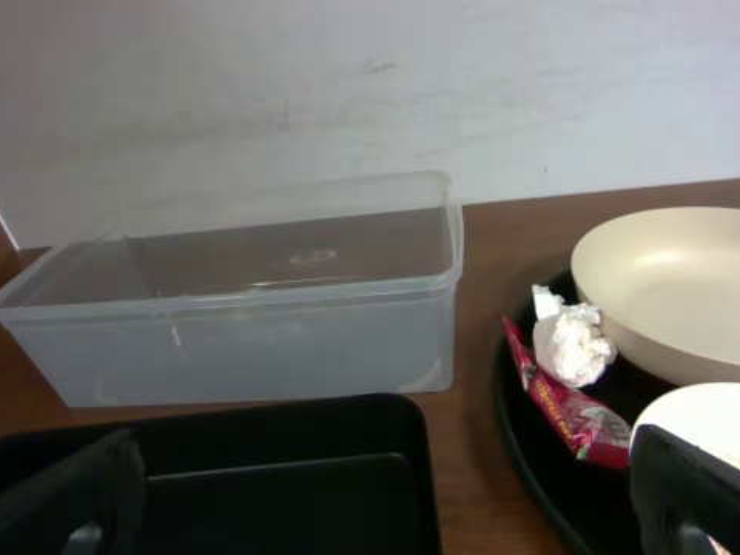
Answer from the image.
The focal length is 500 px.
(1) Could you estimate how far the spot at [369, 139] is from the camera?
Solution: The spot at [369, 139] sits about 58.5 cm away.
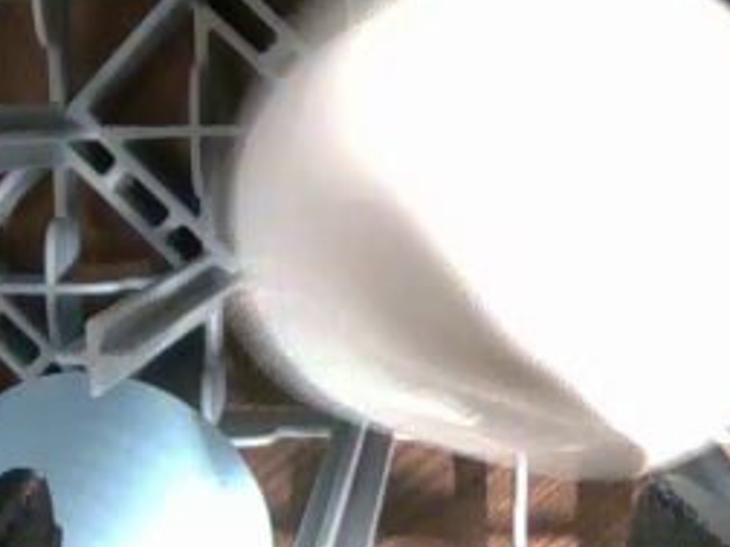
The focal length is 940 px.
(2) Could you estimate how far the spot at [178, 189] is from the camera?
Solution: The spot at [178, 189] sits about 23.9 cm away.
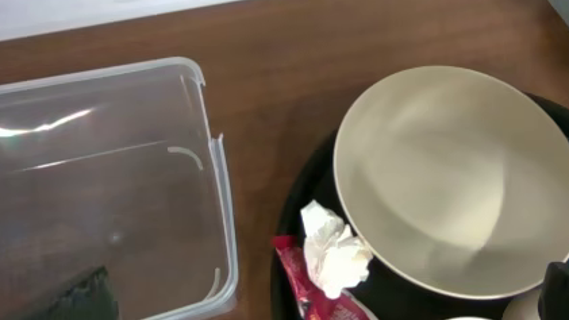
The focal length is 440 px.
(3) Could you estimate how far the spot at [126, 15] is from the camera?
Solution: The spot at [126, 15] sits about 48.4 cm away.
